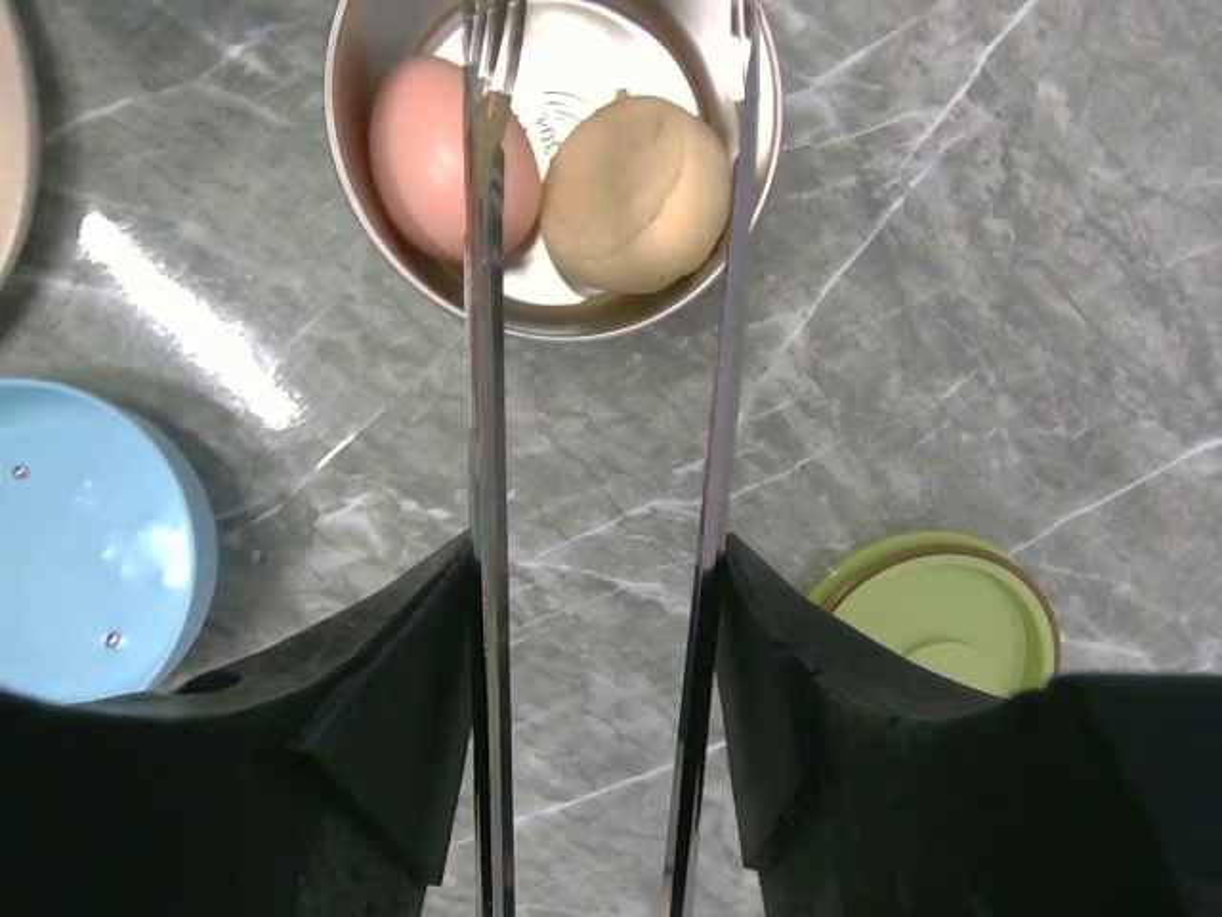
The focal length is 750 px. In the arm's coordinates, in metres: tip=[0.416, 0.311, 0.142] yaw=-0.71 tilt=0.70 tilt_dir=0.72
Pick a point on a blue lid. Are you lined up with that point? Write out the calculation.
Blue lid: at (86, 545)
Going straight down, the gripper lands at: (573, 442)
Gap right in the picture ≈ -0.164 m
Gap up in the picture ≈ -0.029 m
Picture right, in the arm's axes = (cos(yaw), sin(yaw)) = (cos(-0.71), sin(-0.71)) = (0.758, -0.652)
Picture up, in the arm's axes = (-sin(yaw), cos(yaw)) = (0.652, 0.758)
Move = gap right × picture right + gap up × picture up = -0.164 × (0.758, -0.652) + (-0.029) × (0.652, 0.758) = (-0.143, 0.085) m
New position = tip + move = (0.416, 0.311) + (-0.143, 0.085) = (0.273, 0.396) m
Distance to move = √((-0.143)² + 0.085²) = 0.166 m
Lined up (within 0.02 m)? 0.166 ≥ 0.02, so no
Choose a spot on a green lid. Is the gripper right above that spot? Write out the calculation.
Green lid: at (946, 621)
Going straight down, the gripper lands at: (573, 442)
Gap right in the picture ≈ 0.143 m
Gap up in the picture ≈ -0.073 m
Picture right, in the arm's axes = (cos(yaw), sin(yaw)) = (cos(-0.71), sin(-0.71)) = (0.758, -0.652)
Picture up, in the arm's axes = (-sin(yaw), cos(yaw)) = (0.652, 0.758)
Move = gap right × picture right + gap up × picture up = 0.143 × (0.758, -0.652) + (-0.073) × (0.652, 0.758) = (0.061, -0.149) m
New position = tip + move = (0.416, 0.311) + (0.061, -0.149) = (0.477, 0.162) m
Distance to move = √(0.061² + (-0.149)²) = 0.161 m
Lined up (within 0.02 m)? 0.161 ≥ 0.02, so no
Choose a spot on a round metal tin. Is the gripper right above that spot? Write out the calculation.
Round metal tin: at (554, 327)
Going straight down, the gripper lands at: (573, 442)
Gap right in the picture ≈ -0.007 m
Gap up in the picture ≈ 0.042 m
Picture right, in the arm's axes = (cos(yaw), sin(yaw)) = (cos(-0.71), sin(-0.71)) = (0.758, -0.652)
Picture up, in the arm's axes = (-sin(yaw), cos(yaw)) = (0.652, 0.758)
Move = gap right × picture right + gap up × picture up = -0.007 × (0.758, -0.652) + 0.042 × (0.652, 0.758) = (0.022, 0.036) m
New position = tip + move = (0.416, 0.311) + (0.022, 0.036) = (0.438, 0.347) m
Distance to move = √(0.022² + 0.036²) = 0.042 m
Lined up (within 0.02 m)? 0.042 ≥ 0.02, so no
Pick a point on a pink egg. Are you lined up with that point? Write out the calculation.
Pink egg: at (419, 153)
Going straight down, the gripper lands at: (573, 442)
Gap right in the picture ≈ -0.043 m
Gap up in the picture ≈ 0.088 m
Picture right, in the arm's axes = (cos(yaw), sin(yaw)) = (cos(-0.71), sin(-0.71)) = (0.758, -0.652)
Picture up, in the arm's axes = (-sin(yaw), cos(yaw)) = (0.652, 0.758)
Move = gap right × picture right + gap up × picture up = -0.043 × (0.758, -0.652) + 0.088 × (0.652, 0.758) = (0.025, 0.095) m
New position = tip + move = (0.416, 0.311) + (0.025, 0.095) = (0.441, 0.406) m
Distance to move = √(0.025² + 0.095²) = 0.098 m
Lined up (within 0.02 m)? 0.098 ≥ 0.02, so no
